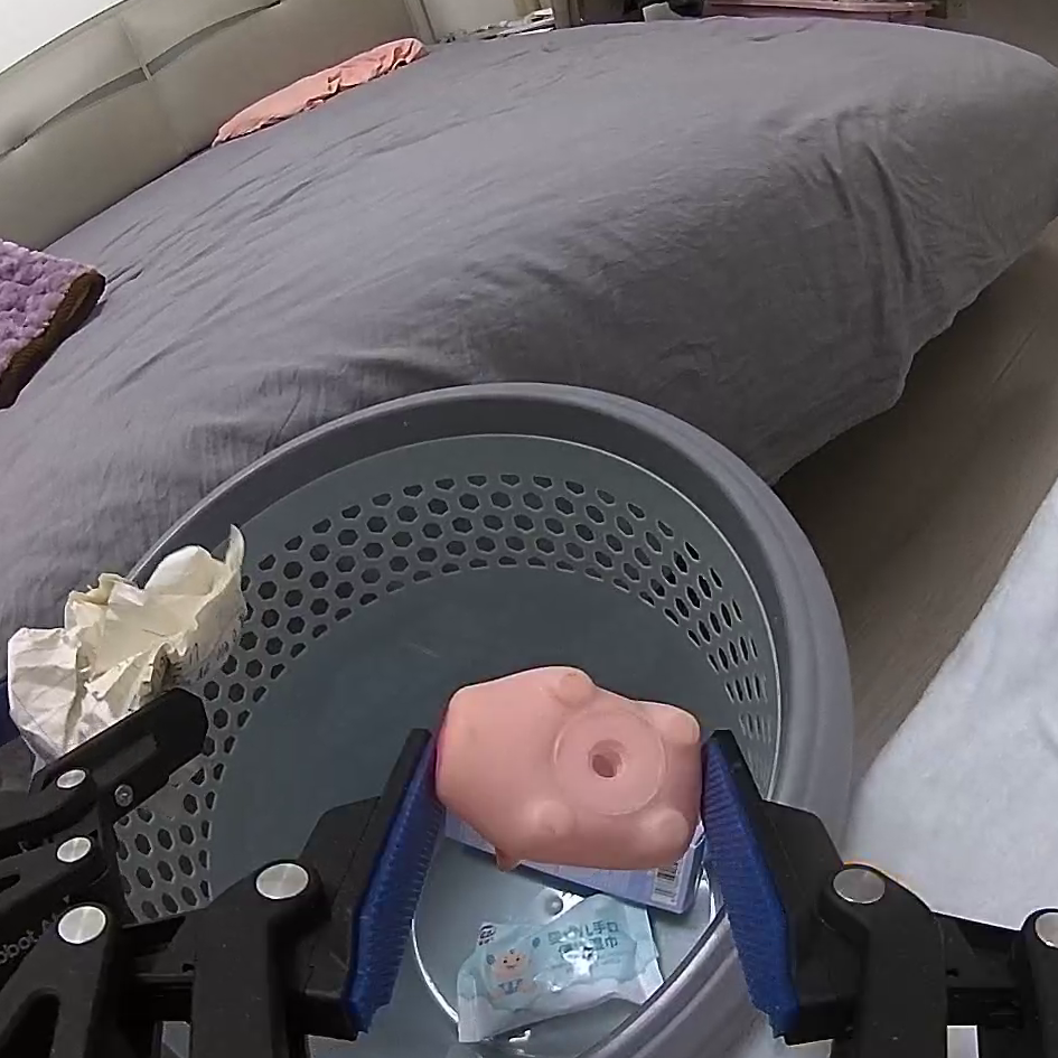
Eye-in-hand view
For my lab report, what is the width of the small pink toy?
=> Close to 4.2 cm.
Please determine how far apart the grey perforated basket at [432, 545] and the small pink toy at [569, 773] are.
=> Roughly 21.7 cm in a straight line.
Range to the small pink toy?
=> I'd estimate 10.3 cm.
